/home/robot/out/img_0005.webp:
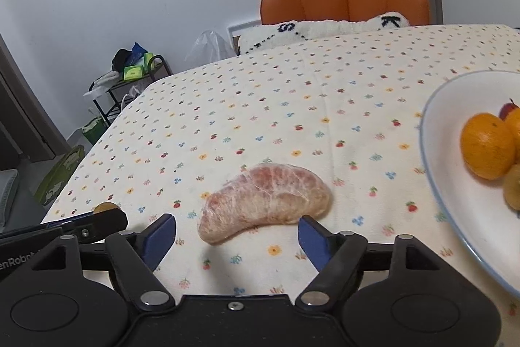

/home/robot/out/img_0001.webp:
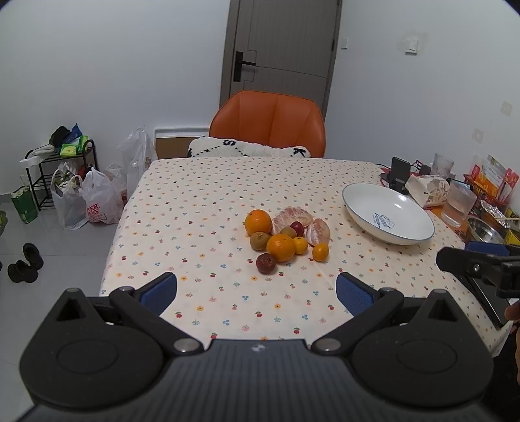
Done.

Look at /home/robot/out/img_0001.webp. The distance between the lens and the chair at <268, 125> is ninety-eight centimetres.
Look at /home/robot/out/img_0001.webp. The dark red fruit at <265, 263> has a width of three centimetres.
